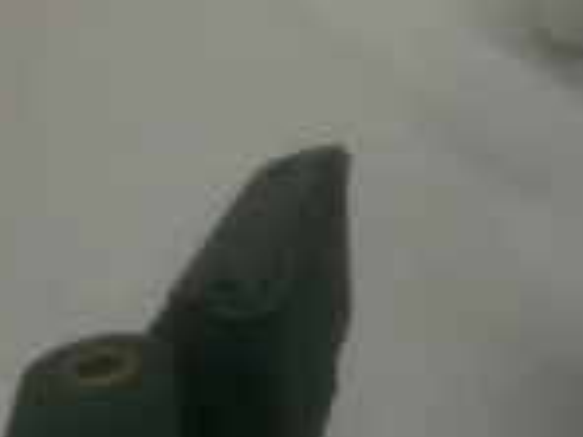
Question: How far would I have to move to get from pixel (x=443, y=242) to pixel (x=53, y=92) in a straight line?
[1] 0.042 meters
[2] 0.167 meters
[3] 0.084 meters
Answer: [3]

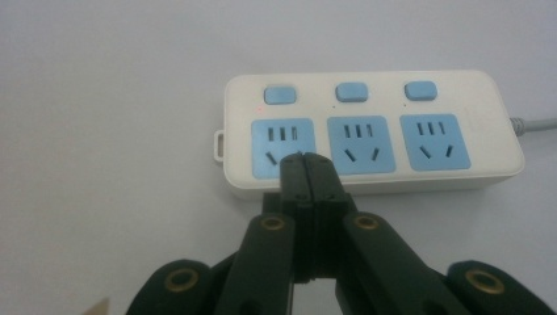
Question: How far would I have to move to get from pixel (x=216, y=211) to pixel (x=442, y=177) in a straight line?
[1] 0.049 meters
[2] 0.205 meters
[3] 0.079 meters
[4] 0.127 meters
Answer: [4]

